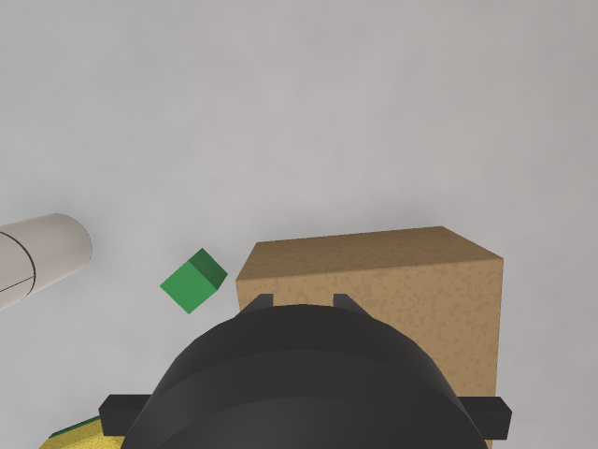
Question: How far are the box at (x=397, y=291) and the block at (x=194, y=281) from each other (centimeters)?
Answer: I get 14.9 cm.

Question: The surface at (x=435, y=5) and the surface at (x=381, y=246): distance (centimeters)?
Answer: approx 17.6 cm

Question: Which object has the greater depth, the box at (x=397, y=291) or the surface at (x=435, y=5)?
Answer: My answer is the surface at (x=435, y=5).

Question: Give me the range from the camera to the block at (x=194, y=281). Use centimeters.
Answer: 23.0 cm.

